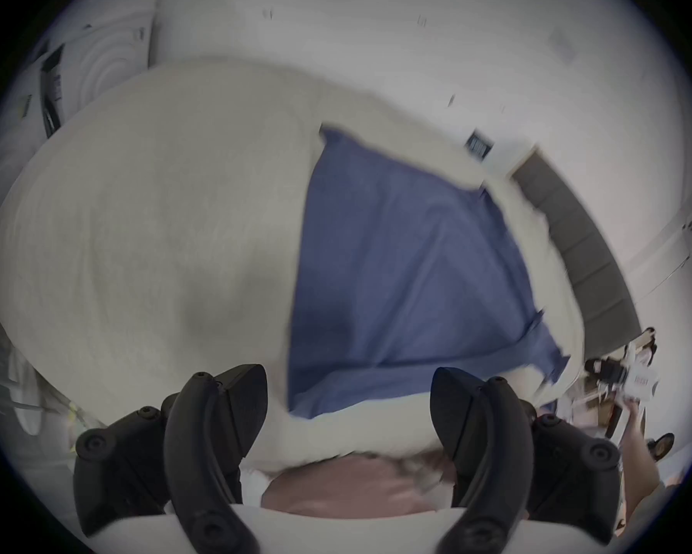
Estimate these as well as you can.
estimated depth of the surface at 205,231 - 21 centimetres
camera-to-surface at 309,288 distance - 23 centimetres
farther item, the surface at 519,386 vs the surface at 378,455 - the surface at 519,386
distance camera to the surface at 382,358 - 23 centimetres
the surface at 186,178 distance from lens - 23 centimetres
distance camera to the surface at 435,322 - 29 centimetres
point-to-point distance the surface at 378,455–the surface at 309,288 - 20 centimetres
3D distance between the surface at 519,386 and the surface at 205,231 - 58 centimetres
